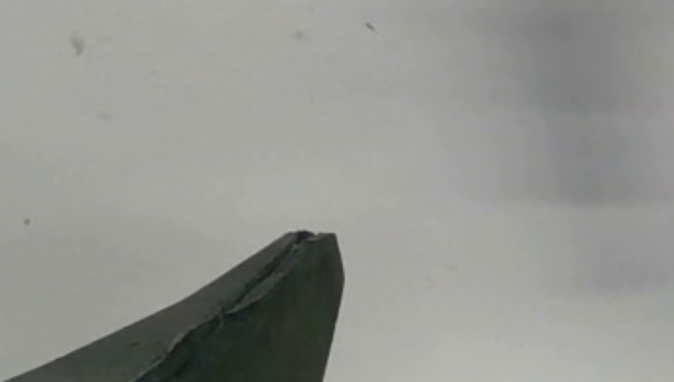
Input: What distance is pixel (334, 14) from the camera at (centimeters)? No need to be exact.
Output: 43 centimeters
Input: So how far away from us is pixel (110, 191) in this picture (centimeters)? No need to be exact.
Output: 39 centimeters
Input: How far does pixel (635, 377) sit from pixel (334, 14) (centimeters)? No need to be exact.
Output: 23 centimeters
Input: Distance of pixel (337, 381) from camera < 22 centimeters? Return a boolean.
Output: False
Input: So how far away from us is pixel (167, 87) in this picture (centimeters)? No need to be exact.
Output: 41 centimeters
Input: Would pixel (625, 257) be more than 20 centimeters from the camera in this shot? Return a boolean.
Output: True
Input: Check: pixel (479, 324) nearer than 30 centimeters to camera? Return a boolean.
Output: False
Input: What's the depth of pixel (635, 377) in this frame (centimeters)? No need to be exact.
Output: 37 centimeters
